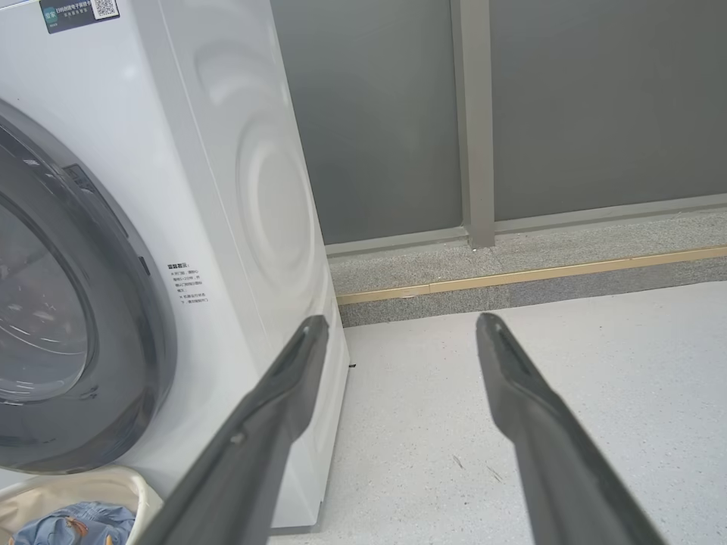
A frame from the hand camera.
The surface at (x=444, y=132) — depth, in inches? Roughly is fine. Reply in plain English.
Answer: The surface at (x=444, y=132) appears at a camera distance of 47 in.
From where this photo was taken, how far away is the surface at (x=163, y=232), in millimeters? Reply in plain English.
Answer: Relative to the camera, the surface at (x=163, y=232) sits at a depth of 402 mm.
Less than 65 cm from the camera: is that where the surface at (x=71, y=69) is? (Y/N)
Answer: Y
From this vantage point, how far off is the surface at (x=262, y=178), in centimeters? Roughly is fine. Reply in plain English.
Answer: The distance from the camera to the surface at (x=262, y=178) is 55 cm.
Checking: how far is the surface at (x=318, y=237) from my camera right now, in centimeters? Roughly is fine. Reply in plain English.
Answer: The surface at (x=318, y=237) sits 81 cm from the camera.
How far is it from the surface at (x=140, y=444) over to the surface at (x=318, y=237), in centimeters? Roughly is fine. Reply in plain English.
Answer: The actual distance between the surface at (x=140, y=444) and the surface at (x=318, y=237) is close to 47 cm.
